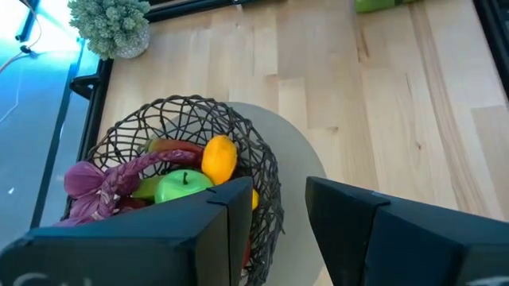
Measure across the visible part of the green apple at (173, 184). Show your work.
Physical size ≈ 6.8 cm
Edge pixels: (156, 190), (206, 175)
Size in the image = √((206 - 156)² + (190 - 175)²) = 52 px
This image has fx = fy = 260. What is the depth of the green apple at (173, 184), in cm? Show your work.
Depth = focal length × physical size / size in the image = 260 × 6.8 / 52 = 34.0 cm
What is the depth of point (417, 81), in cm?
39.7
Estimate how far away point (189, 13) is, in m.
0.575
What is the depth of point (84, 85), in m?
0.550
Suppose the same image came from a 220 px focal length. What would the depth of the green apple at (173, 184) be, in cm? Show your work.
Depth = focal length × physical size / size in the image = 220 × 6.8 / 52 = 28.8 cm
